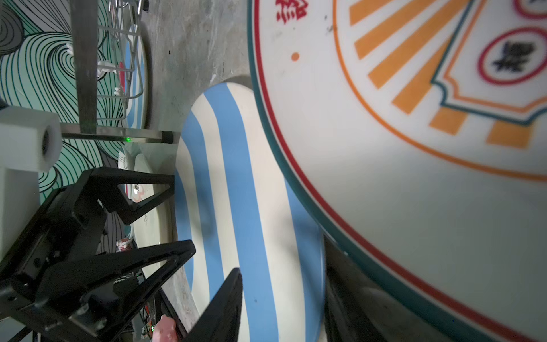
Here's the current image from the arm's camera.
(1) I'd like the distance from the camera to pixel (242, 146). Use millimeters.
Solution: roughly 135 mm
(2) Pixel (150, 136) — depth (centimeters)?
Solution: roughly 24.0 cm
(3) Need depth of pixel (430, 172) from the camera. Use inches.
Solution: roughly 2.4 in
